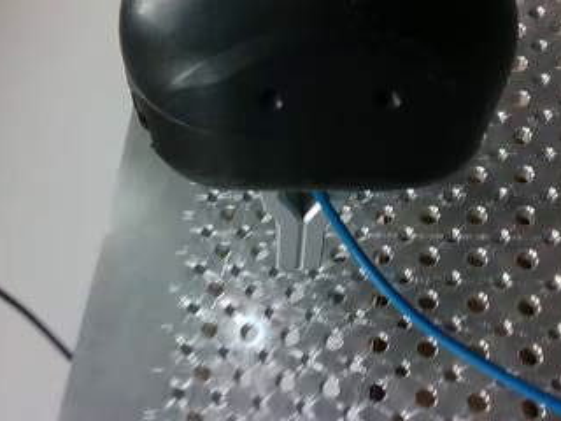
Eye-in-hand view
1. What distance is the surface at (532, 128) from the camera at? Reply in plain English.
The surface at (532, 128) has a depth from the camera of 25.8 centimetres.
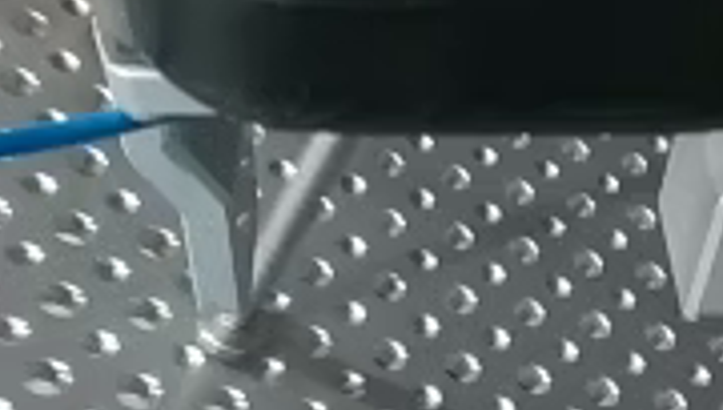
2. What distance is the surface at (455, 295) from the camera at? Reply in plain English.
The surface at (455, 295) has a depth from the camera of 31.9 centimetres.
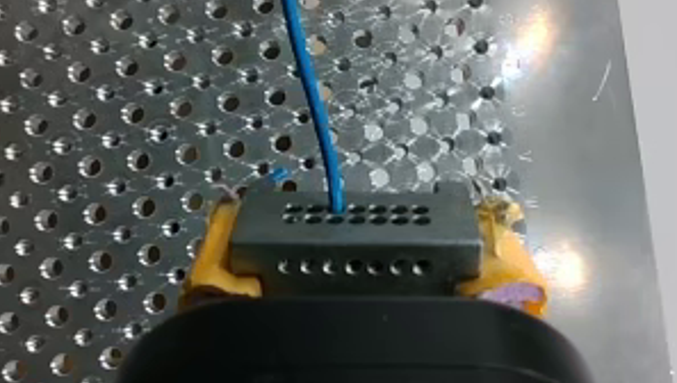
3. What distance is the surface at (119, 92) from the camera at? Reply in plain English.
The surface at (119, 92) has a depth from the camera of 30.4 centimetres.
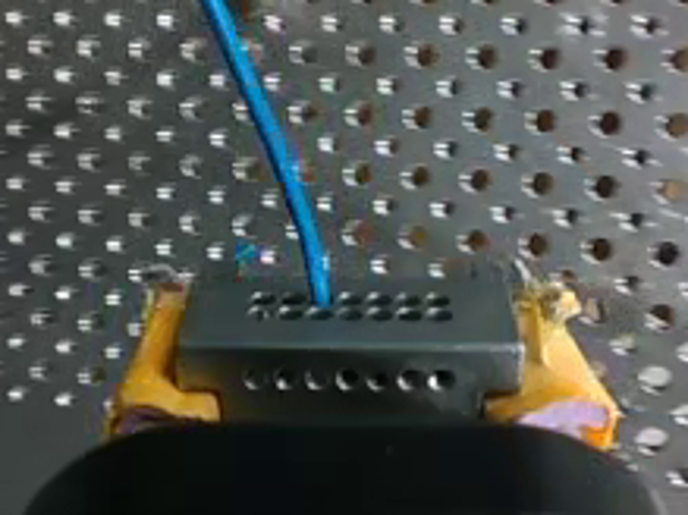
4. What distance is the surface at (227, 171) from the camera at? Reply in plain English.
The surface at (227, 171) has a depth from the camera of 35.1 centimetres.
